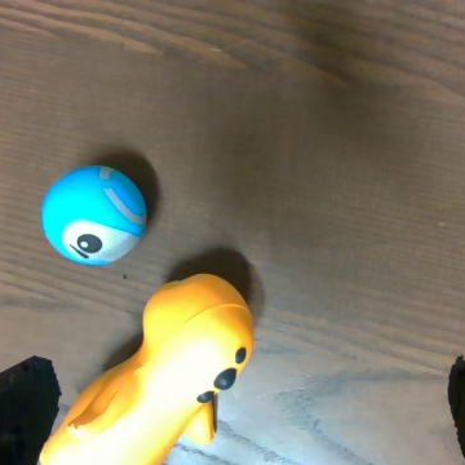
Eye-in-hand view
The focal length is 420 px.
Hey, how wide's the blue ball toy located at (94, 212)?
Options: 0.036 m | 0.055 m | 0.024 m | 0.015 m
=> 0.055 m
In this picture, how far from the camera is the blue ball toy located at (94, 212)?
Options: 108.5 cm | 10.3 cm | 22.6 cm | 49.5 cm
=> 22.6 cm
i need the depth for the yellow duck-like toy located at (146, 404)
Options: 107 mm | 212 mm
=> 212 mm
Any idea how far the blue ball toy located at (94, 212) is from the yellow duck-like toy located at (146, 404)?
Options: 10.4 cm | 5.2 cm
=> 10.4 cm
